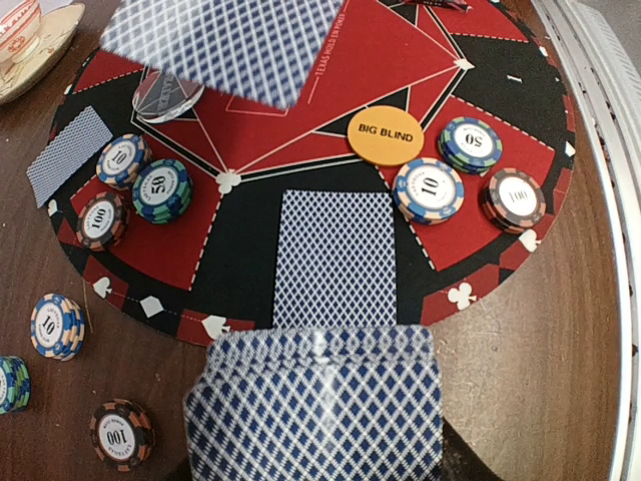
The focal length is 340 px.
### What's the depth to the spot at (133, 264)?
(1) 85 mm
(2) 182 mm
(2)

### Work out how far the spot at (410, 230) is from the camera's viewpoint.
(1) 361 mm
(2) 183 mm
(2)

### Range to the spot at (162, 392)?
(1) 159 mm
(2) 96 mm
(1)

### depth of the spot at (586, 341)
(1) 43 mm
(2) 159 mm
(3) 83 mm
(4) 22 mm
(2)

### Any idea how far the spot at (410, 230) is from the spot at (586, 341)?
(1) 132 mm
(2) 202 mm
(1)

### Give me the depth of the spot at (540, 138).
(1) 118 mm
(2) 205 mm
(2)

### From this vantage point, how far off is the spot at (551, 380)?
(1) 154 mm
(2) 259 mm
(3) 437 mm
(1)

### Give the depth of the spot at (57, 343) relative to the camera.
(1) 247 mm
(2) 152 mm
(2)

